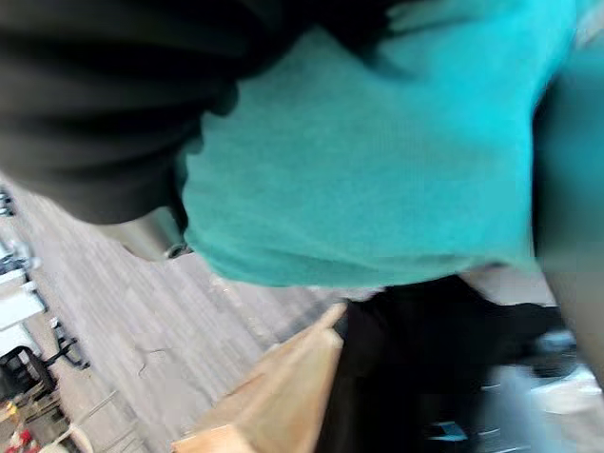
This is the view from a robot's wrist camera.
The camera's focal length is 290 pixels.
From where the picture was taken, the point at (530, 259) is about 0.113 m away.
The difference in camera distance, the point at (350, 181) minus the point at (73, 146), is 0.041 m.
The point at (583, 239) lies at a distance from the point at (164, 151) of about 0.126 m.
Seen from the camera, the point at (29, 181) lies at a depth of 0.076 m.
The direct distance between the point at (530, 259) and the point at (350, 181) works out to 0.077 m.
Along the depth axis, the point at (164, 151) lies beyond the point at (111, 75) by 0.023 m.
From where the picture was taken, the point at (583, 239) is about 0.088 m away.
